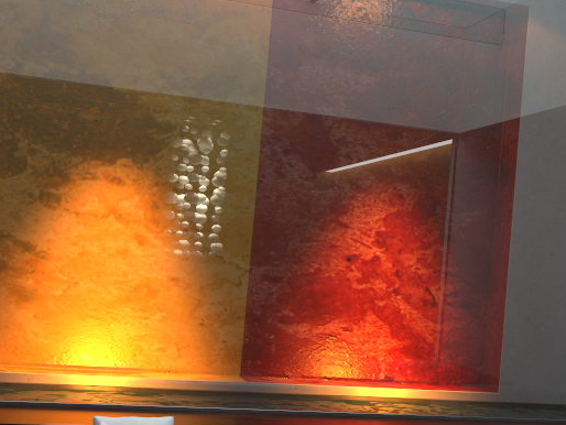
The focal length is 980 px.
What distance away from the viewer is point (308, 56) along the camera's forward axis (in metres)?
6.07

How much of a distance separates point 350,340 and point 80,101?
2156 millimetres

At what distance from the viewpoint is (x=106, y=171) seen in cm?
579

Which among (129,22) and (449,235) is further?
(449,235)

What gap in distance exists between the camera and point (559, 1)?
255 inches

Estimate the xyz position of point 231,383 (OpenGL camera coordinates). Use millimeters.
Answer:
(-305, -1031, -5911)

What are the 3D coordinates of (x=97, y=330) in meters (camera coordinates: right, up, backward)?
(-1.06, -0.68, -5.75)

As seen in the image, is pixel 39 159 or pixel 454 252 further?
pixel 454 252

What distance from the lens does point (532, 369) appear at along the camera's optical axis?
6357 mm

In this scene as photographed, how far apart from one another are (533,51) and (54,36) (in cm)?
304

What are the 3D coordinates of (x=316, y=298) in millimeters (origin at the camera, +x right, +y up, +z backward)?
(209, -535, -6043)

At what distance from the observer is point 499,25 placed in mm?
6368

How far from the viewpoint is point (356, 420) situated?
594cm

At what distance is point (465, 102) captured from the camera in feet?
20.7

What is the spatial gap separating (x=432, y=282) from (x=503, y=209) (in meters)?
0.69

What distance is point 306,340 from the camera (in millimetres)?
6020

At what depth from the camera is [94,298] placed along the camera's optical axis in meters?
5.75

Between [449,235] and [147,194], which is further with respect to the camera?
[449,235]

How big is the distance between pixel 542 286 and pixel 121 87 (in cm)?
298

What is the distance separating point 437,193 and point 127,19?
2.18m

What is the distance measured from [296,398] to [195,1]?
8.11 ft
